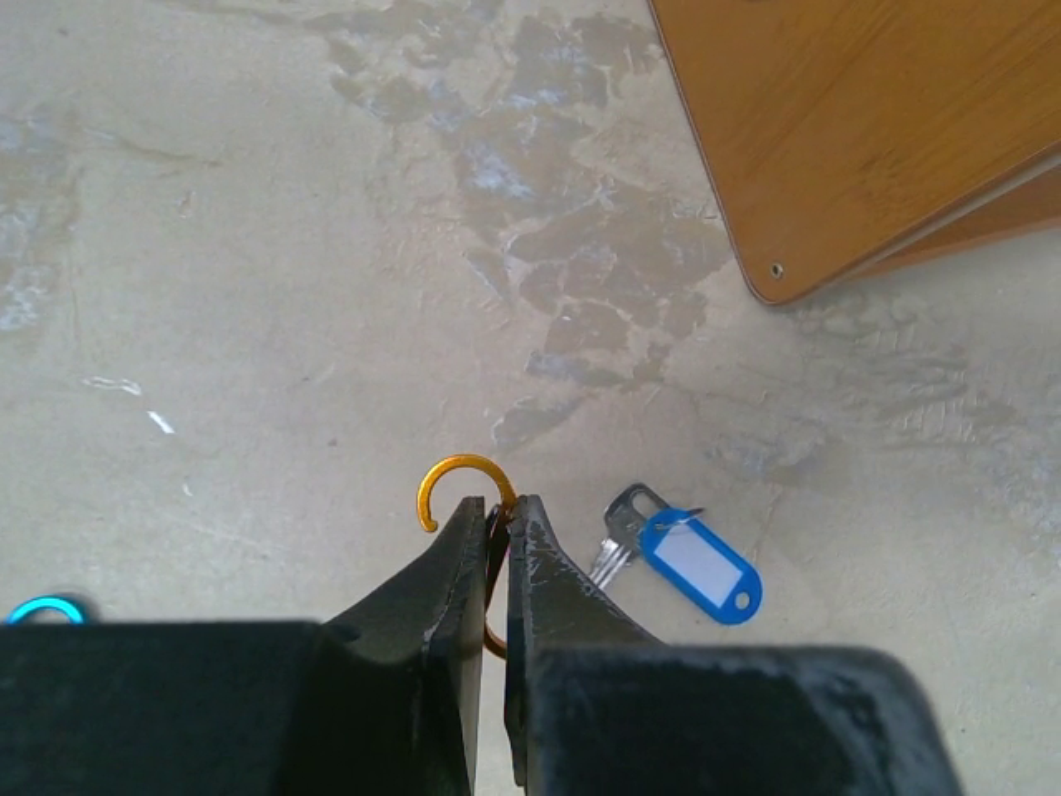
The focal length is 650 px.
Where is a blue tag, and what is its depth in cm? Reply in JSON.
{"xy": [683, 551], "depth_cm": 21.7}
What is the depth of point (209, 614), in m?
0.20
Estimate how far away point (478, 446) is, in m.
0.21
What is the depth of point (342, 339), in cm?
21.4
